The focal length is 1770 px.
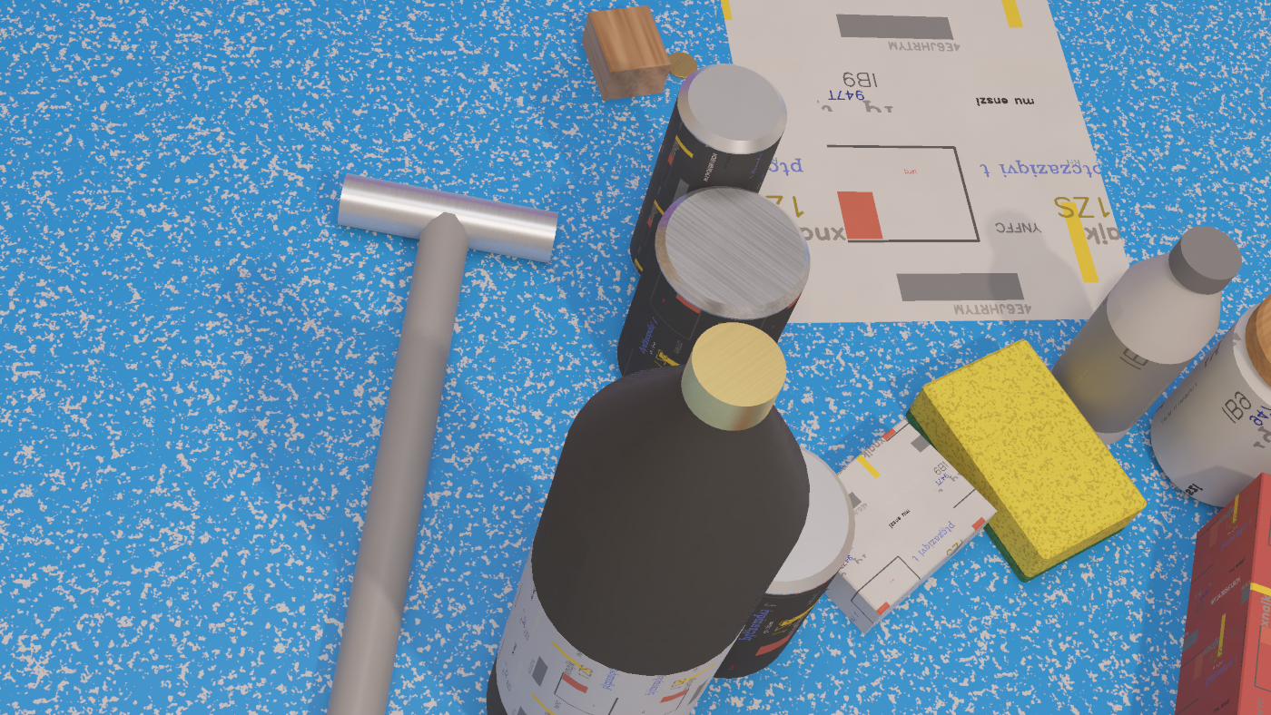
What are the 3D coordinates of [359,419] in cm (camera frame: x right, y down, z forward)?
(-13.5, 3.0, 86.2)

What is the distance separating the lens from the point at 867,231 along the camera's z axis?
3.204ft

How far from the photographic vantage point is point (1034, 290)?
0.98 m

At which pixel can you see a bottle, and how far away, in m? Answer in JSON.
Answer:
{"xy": [1147, 331], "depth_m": 0.845}

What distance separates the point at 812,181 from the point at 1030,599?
0.861ft

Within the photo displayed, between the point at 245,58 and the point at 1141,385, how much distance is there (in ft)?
1.64

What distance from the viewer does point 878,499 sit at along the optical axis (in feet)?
2.83

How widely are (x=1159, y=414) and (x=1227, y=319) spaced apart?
9.8 cm

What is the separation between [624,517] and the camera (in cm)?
58.3

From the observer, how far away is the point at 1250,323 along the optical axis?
850 millimetres

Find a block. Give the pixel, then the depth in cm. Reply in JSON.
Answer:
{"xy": [625, 53], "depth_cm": 97.5}

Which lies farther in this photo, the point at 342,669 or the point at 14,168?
the point at 14,168

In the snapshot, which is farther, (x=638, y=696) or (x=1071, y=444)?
(x=1071, y=444)

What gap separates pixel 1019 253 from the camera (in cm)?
98.9

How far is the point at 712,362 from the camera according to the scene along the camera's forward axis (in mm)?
545

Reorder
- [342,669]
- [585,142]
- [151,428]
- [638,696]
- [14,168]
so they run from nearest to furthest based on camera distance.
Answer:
[638,696]
[342,669]
[151,428]
[14,168]
[585,142]

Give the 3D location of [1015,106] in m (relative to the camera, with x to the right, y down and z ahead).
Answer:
(0.224, -0.148, 1.044)

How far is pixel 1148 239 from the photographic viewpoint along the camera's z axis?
101.2cm

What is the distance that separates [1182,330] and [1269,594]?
0.13 m
